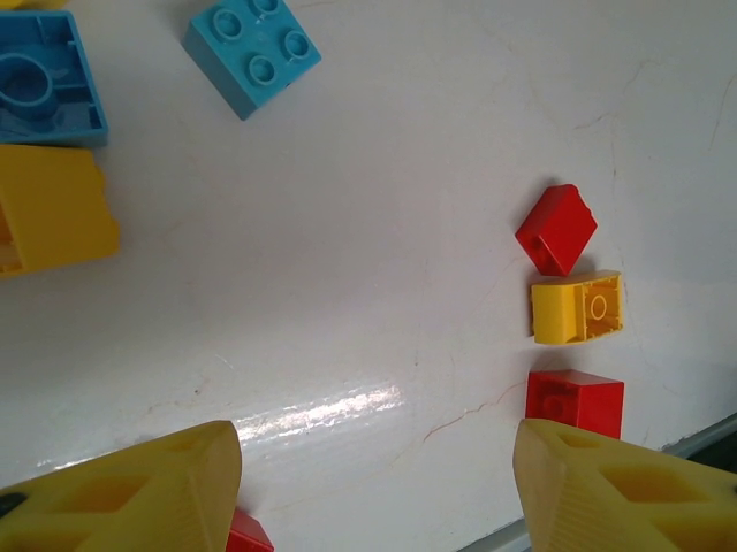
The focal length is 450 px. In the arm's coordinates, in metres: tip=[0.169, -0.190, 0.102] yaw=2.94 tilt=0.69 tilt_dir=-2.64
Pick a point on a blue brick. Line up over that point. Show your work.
Blue brick: pixel (249, 45)
Where the gripper would land: (249, 366)
Offset right in the picture ≈ -0.005 m
Offset up in the picture ≈ 0.109 m
Picture right, in the arm's axes = (cos(yaw), sin(yaw)) = (cos(2.94), sin(2.94)) = (-0.980, 0.200)
Picture up, in the arm's axes = (-sin(yaw), cos(yaw)) = (-0.200, -0.980)
Move = offset right · picture right + offset up · picture up = -0.005 · (-0.980, 0.200) + 0.109 · (-0.200, -0.980) = (-0.017, -0.108) m
New position = tip + move = (0.169, -0.190) + (-0.017, -0.108) = (0.152, -0.298) m
Distance to move = √((-0.017)² + (-0.108)²) = 0.109 m
Lined up already (within 0.02 m)? 0.109 ≥ 0.02, so no
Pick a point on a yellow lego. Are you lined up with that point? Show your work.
Yellow lego: pixel (577, 309)
Where the gripper would land: (249, 366)
Offset right in the picture ≈ 0.163 m
Offset up in the picture ≈ 0.012 m
Picture right, in the arm's axes = (cos(yaw), sin(yaw)) = (cos(2.94), sin(2.94)) = (-0.980, 0.200)
Picture up, in the arm's axes = (-sin(yaw), cos(yaw)) = (-0.200, -0.980)
Move = offset right · picture right + offset up · picture up = 0.163 · (-0.980, 0.200) + 0.012 · (-0.200, -0.980) = (-0.162, 0.021) m
New position = tip + move = (0.169, -0.190) + (-0.162, 0.021) = (0.007, -0.169) m
Distance to move = √((-0.162)² + 0.021²) = 0.163 m
Lined up (within 0.02 m)? 0.163 ≥ 0.02, so no
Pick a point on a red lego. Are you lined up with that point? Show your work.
Red lego: pixel (556, 230)
Where the gripper would land: (249, 366)
Offset right in the picture ≈ 0.152 m
Offset up in the picture ≈ 0.054 m
Picture right, in the arm's axes = (cos(yaw), sin(yaw)) = (cos(2.94), sin(2.94)) = (-0.980, 0.200)
Picture up, in the arm's axes = (-sin(yaw), cos(yaw)) = (-0.200, -0.980)
Move = offset right · picture right + offset up · picture up = 0.152 · (-0.980, 0.200) + 0.054 · (-0.200, -0.980) = (-0.160, -0.023) m
New position = tip + move = (0.169, -0.190) + (-0.160, -0.023) = (0.009, -0.213) m
Distance to move = √((-0.160)² + (-0.023)²) = 0.162 m
Lined up (within 0.02 m)? 0.162 ≥ 0.02, so no
